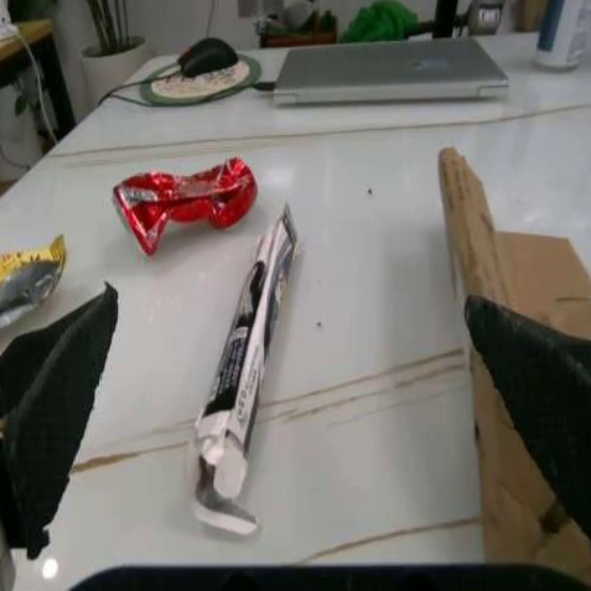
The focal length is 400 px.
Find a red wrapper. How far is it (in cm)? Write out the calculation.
Pixel: (217, 195)
Opposite edges: (125, 221), (252, 176)
Size in pixels = √((252 - 125)² + (221 - 176)²) = 135 px
Physical size ≈ 12.0 cm
Depth = focal length × physical size / size in pixels = 400 × 12.0 / 135 = 35.6 cm
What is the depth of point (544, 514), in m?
0.150
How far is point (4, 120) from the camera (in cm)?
228.6
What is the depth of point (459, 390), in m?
0.243
